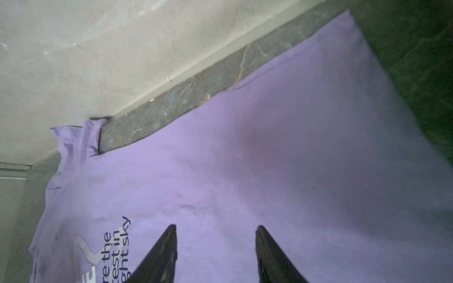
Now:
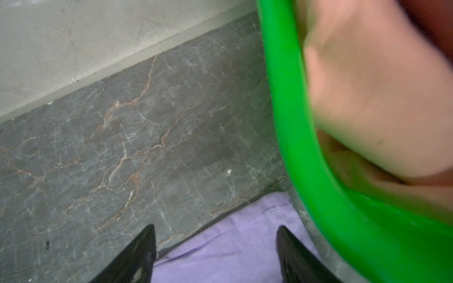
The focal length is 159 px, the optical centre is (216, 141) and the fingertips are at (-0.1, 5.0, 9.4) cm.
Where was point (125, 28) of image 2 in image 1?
[219, 22]
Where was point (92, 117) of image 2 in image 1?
[185, 110]
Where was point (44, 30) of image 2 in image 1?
[156, 34]
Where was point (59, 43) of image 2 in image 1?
[164, 45]
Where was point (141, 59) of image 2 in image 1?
[230, 52]
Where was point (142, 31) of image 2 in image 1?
[234, 22]
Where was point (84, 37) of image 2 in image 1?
[183, 36]
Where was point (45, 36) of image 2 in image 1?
[155, 40]
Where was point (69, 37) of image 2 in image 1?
[172, 39]
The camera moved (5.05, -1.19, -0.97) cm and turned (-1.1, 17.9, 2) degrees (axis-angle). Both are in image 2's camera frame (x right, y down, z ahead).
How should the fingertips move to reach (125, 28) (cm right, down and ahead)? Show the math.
Match in image 1: (219, 22)
Lens distortion: small
With the camera's turn undone = (219, 22) rotated by (1.1, -17.9, -2) degrees = (163, 12)
Shift in x = 163 - 125 = 38 px
Pixels from centre = 163 - 216 = -53 px
Depth = (focal length · move right - pixels from centre · move ahead) / shift = (159 · 5.05 - (-53) · (-0.97)) / 38 = (802.95 - 51.41) / 38 = 751.54 / 38 = 19.8 cm
Right of the camera ≈ -11.4 cm
Down from the camera ≈ -13.2 cm
Offset = (right, down, depth) - fingertips = (-11.4, -13.2, 19.8) - (-0.1, 5.0, 9.4) = (-11.3, -18.2, 10.4) cm
Is that point where the fingertips would close? no
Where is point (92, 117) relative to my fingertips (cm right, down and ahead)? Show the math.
Match in image 1: (185, 110)
Lens distortion: small
With the camera's turn undone = (185, 110) rotated by (1.1, -17.9, -2) degrees = (127, 105)
Shift in x = 127 - 92 = 35 px
Pixels from centre = 127 - 216 = -89 px
Depth = (focal length · move right - pixels from centre · move ahead) / shift = (159 · 5.05 - (-89) · (-0.97)) / 35 = (802.95 - 86.33) / 35 = 716.62 / 35 = 20.5 cm
Right of the camera ≈ -16.0 cm
Down from the camera ≈ -2.9 cm
Offset = (right, down, depth) - fingertips = (-16.0, -2.9, 20.5) - (-0.1, 5.0, 9.4) = (-15.9, -7.9, 11.1) cm
Is that point where the fingertips would close? no
